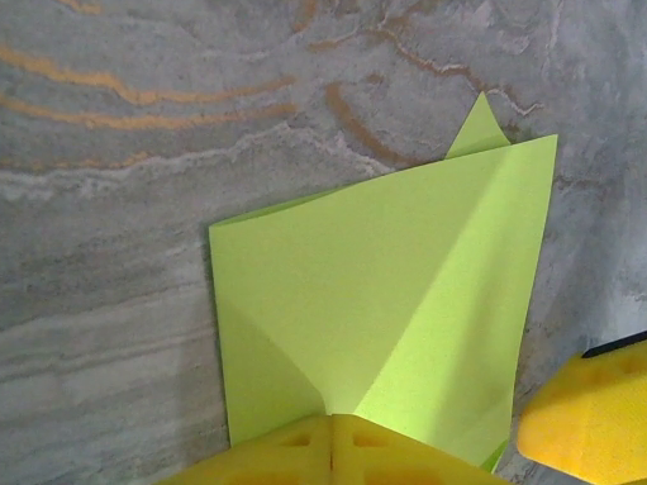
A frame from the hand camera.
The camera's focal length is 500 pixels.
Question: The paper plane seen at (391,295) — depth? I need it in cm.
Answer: 9.5 cm

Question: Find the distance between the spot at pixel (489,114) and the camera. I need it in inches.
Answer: 4.1 in

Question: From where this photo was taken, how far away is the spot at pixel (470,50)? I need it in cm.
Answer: 9.4 cm

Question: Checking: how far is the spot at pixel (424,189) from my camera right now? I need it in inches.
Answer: 3.7 in

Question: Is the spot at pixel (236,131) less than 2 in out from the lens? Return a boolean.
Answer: false

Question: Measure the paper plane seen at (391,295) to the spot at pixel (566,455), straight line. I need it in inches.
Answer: 4.1 in

